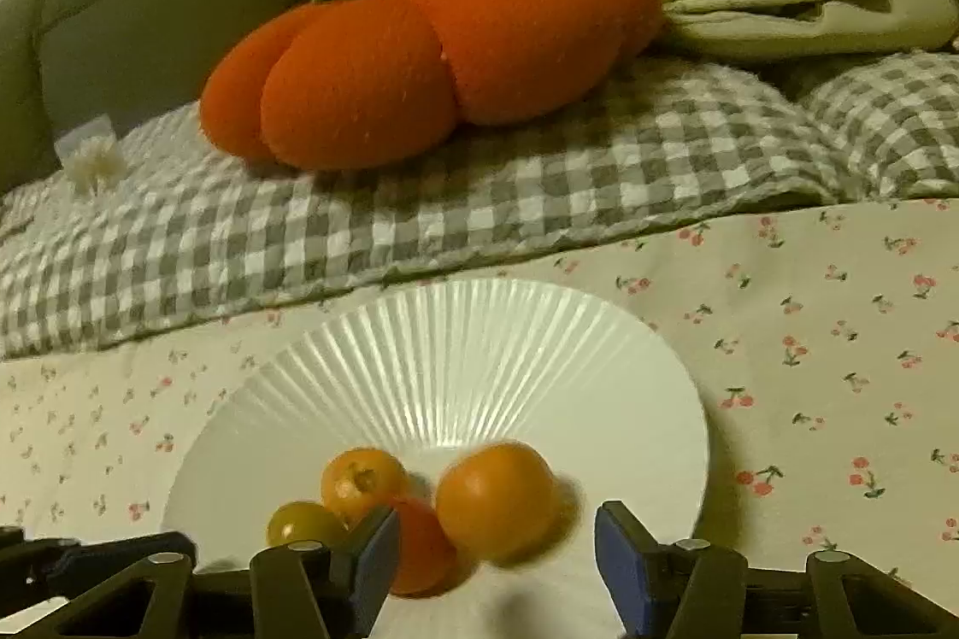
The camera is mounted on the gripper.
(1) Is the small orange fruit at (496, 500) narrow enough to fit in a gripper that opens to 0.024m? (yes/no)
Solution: No.
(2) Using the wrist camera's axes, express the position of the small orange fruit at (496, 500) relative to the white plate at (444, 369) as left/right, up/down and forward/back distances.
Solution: Right by 0.024m, down by 0.043m, back by 0.083m.
